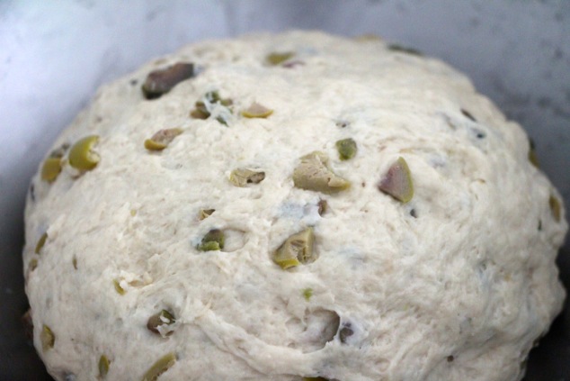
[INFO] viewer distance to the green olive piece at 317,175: 0.28 meters.
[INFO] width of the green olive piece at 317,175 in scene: 0.01 meters.
